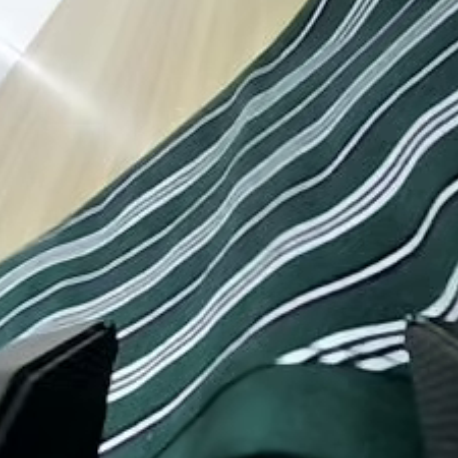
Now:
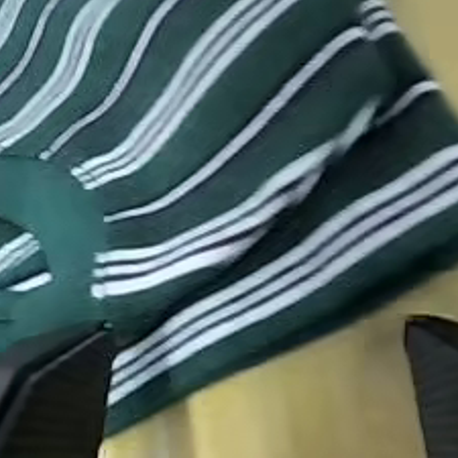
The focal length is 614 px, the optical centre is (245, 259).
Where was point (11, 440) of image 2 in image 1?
on the gripper
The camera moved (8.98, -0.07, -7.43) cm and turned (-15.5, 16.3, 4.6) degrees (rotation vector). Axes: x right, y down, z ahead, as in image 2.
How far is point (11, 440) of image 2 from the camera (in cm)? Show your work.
In image 1: it moves with the camera, so can't triangulate
Estimated depth ~ 6.6 cm
